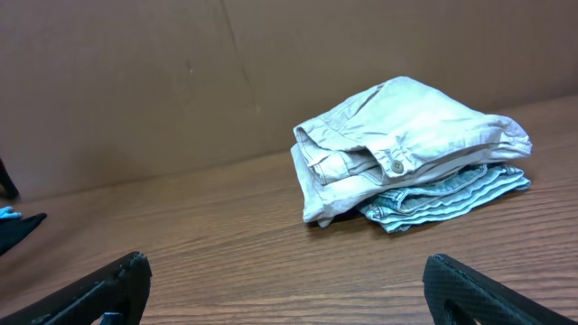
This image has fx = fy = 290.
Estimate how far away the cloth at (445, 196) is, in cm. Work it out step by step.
Physical size ~ 19.5 cm
Endpoints: (371, 219), (523, 173)
Size in pixels = sqrt((523 - 371)**2 + (219 - 173)**2) = 159 px
Depth = focal length * physical size / size in pixels = 290 * 19.5 / 159 = 35.6 cm
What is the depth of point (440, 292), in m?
0.086
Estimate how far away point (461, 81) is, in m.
0.548
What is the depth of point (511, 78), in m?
0.540
